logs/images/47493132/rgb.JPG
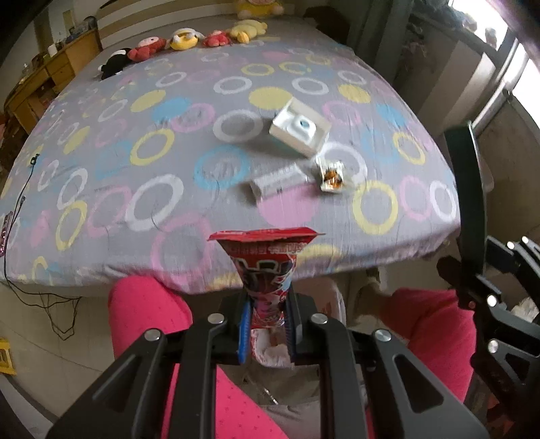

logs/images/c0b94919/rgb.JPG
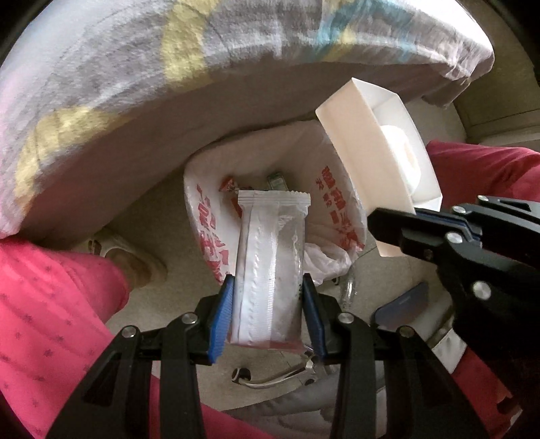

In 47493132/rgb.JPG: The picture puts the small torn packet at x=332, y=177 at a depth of 33.2 centimeters.
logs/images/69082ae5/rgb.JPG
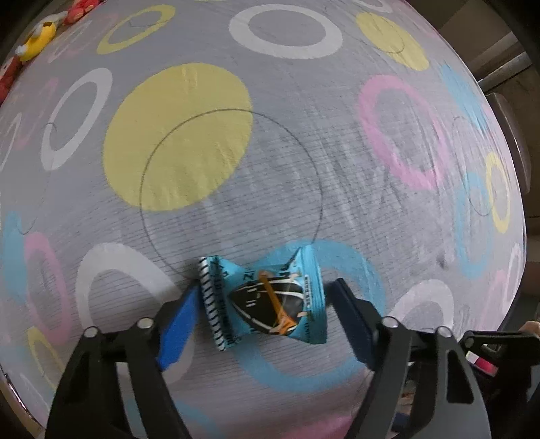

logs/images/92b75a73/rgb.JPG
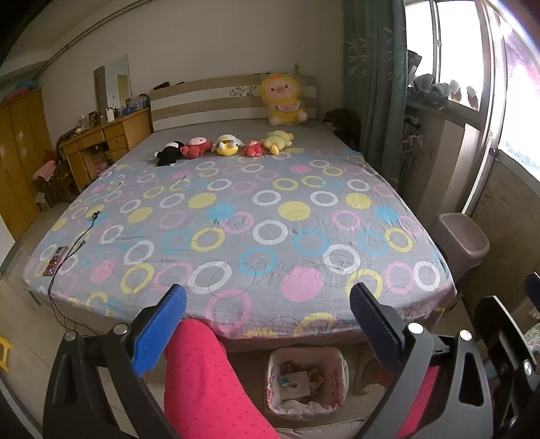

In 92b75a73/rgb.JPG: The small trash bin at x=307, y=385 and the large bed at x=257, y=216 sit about 62.7 centimeters from each other.
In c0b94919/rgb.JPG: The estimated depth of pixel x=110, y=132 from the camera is 6.8 centimeters.
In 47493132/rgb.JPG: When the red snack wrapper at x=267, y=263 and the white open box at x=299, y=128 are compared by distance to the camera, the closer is the red snack wrapper.
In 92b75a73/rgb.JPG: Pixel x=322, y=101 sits 184.9 centimeters from the camera.
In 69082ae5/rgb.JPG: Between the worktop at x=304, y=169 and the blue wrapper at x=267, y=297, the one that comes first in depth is the blue wrapper.
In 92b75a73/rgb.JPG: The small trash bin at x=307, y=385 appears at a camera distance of 56.0 centimeters.
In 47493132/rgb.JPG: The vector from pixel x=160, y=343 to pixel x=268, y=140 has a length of 38.4 centimeters.
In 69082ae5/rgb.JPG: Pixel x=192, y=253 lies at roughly 11.0 centimeters from the camera.
